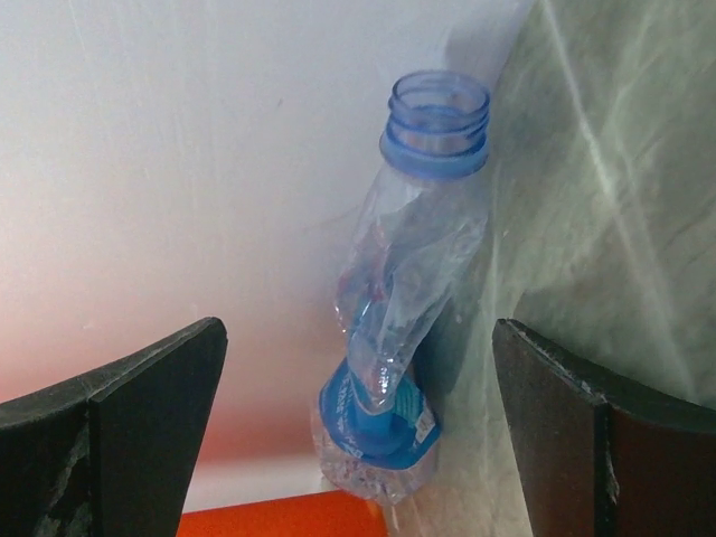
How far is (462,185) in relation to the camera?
5.97 inches

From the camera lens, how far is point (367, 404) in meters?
0.174

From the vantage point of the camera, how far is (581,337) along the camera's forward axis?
0.125 m

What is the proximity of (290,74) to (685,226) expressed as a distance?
0.371 ft

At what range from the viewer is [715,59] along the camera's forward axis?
84 mm

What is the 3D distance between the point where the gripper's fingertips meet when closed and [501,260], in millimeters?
52

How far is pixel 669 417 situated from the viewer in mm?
68

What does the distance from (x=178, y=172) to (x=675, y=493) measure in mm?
165

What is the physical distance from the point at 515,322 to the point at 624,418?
2.58 inches

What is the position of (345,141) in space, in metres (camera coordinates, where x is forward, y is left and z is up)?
(0.173, 0.004, 0.045)

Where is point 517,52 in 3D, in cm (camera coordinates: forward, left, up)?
(14.3, -4.8, 6.5)

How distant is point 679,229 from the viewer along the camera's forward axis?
0.094m

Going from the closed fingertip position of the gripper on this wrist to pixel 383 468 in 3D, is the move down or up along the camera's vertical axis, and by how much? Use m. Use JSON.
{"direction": "down", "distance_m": 0.070}

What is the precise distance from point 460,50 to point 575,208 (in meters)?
0.063

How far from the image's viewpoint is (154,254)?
0.677ft

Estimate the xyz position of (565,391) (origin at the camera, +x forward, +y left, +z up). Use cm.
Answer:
(9.0, -4.0, -2.3)

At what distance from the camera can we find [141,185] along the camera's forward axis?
17.3 centimetres

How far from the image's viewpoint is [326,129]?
167 millimetres

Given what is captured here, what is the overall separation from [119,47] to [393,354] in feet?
0.402

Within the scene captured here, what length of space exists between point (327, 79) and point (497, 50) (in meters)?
0.053

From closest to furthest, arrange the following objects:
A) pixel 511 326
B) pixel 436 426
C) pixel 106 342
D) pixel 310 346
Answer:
pixel 511 326 → pixel 436 426 → pixel 106 342 → pixel 310 346

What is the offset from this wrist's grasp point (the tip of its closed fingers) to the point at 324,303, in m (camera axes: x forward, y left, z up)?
(0.117, 0.019, -0.001)

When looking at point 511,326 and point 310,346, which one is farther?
point 310,346

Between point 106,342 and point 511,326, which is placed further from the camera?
point 106,342

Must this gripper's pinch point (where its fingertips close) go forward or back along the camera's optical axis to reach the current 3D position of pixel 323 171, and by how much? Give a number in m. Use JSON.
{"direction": "forward", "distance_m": 0.034}

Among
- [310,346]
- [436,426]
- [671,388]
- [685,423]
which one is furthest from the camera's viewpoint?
[310,346]

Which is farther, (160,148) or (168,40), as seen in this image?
(160,148)
